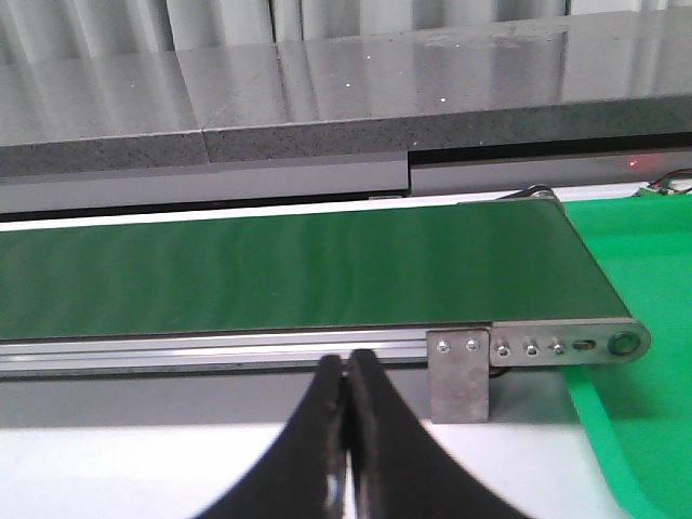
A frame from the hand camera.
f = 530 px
Prompt: How far across, left or right, is the green tray at (633, 406) from the jaws, in m? Round it.
Response: right by 0.17 meters

Prompt: State the up/down offset of the green tray at (633, 406) from the gripper's pointing line in the tool frame. Answer in m. Round it.
Response: down by 0.13 meters

Prompt: Robot, how far forward along the gripper's axis is the green tray at (633, 406) from your fingertips, in m? Round it.
Response: about 0.17 meters

